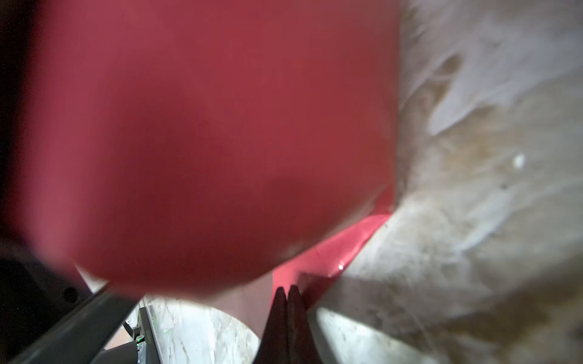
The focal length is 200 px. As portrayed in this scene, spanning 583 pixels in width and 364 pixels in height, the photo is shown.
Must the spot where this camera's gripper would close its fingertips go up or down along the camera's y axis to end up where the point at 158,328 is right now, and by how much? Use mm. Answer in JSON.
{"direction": "down", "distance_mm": 154}

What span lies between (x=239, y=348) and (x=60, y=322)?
0.099 metres

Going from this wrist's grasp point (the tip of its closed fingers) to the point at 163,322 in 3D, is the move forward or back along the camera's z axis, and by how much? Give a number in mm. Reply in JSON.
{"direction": "forward", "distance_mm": 187}

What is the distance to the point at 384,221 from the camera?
0.068 meters

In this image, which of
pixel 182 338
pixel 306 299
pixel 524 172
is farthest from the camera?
pixel 182 338

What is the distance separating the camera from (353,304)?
75 millimetres

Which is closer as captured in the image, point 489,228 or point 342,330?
point 489,228

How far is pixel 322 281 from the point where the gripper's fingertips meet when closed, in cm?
2.1

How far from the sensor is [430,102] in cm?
6.2

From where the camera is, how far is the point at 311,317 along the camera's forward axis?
89 millimetres

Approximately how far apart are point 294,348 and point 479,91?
3.33 inches

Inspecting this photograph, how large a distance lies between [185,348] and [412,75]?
279 mm

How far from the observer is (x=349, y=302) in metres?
0.077

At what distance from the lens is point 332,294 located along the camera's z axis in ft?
0.269

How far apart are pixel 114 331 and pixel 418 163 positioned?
111 millimetres

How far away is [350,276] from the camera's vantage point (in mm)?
77

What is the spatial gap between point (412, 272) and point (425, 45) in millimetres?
66

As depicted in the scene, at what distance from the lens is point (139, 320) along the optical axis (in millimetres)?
364

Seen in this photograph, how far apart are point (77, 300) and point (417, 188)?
6.17 inches

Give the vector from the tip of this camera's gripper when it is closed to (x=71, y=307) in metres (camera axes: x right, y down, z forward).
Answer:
(-0.100, 0.006, 0.001)

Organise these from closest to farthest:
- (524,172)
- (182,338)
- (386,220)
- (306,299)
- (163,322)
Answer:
(524,172) < (386,220) < (306,299) < (182,338) < (163,322)

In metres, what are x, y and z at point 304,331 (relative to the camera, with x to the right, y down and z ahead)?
(0.005, 0.047, 0.067)

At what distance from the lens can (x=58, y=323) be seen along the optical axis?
2.49 inches

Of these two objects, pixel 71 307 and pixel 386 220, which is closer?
pixel 386 220

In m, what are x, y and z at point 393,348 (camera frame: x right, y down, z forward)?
(0.033, 0.050, 0.064)

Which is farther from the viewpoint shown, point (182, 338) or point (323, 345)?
point (182, 338)

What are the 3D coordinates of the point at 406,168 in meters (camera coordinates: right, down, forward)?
(0.038, -0.003, 0.066)
